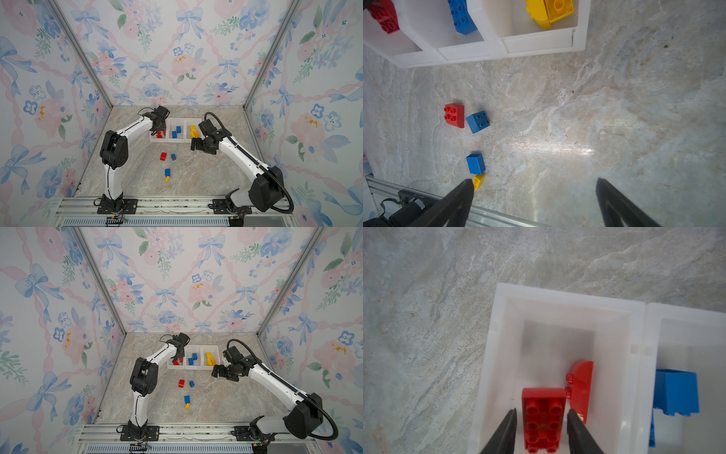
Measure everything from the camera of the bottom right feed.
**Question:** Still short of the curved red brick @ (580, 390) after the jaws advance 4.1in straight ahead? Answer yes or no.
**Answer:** No.

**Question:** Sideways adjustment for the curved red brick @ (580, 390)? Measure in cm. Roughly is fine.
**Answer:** Close to 4cm right.

